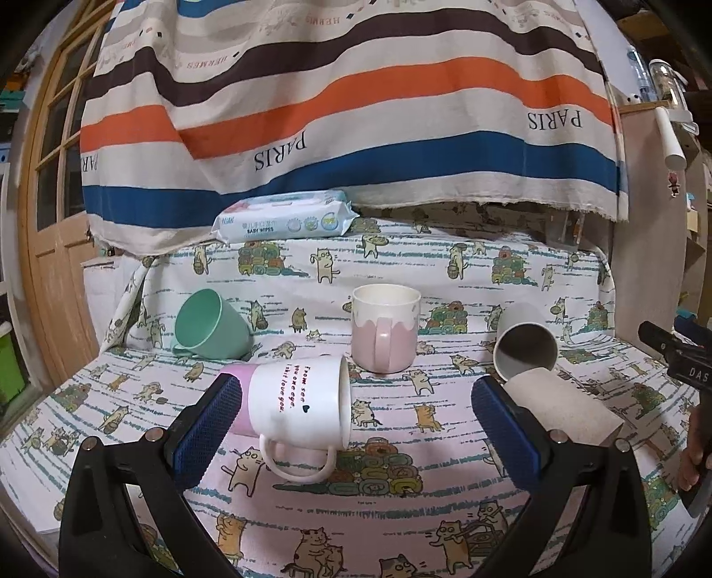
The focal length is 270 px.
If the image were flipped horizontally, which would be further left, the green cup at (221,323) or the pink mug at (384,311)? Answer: The pink mug.
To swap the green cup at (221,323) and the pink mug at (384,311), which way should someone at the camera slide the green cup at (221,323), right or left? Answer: Right.
